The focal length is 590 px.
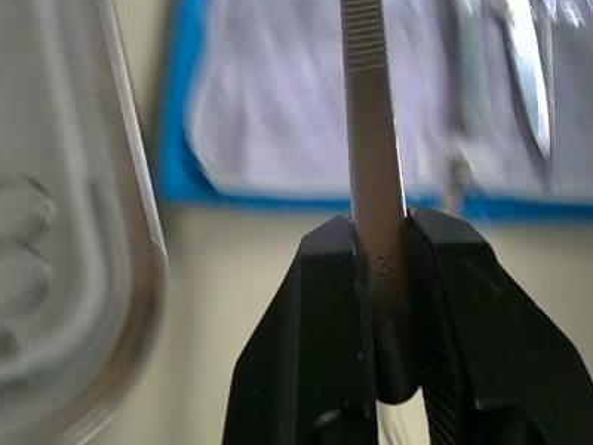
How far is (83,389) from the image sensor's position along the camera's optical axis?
17.0 cm

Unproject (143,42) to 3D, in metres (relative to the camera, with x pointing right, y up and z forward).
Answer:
(-0.054, 0.063, 0.202)

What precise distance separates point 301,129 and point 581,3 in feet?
0.361

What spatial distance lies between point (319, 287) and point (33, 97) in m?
0.169

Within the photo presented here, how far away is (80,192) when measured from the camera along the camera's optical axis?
7.49 inches

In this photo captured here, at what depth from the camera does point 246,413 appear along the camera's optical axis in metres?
0.063

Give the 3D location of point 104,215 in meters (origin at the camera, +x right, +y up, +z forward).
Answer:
(-0.060, 0.002, 0.187)

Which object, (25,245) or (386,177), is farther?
(25,245)

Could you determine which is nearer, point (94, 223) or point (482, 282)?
point (482, 282)

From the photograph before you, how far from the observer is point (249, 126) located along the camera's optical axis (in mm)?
187

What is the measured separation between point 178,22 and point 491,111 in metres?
0.111

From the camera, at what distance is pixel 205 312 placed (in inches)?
6.93

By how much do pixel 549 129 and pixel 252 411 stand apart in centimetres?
15.6

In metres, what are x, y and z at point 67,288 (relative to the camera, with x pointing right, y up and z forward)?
(-0.070, -0.020, 0.184)

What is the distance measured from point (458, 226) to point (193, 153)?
119 millimetres

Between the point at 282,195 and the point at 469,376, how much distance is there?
4.87 inches

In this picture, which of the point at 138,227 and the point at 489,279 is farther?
the point at 138,227

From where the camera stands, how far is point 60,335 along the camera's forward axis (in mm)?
181

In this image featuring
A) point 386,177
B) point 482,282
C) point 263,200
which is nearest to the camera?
point 482,282

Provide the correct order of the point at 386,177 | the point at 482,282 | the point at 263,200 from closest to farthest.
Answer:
the point at 482,282
the point at 386,177
the point at 263,200

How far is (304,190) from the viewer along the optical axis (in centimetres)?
18.1

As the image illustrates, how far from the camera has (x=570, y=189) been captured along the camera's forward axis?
0.178 meters

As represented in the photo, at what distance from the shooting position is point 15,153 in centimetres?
20.0
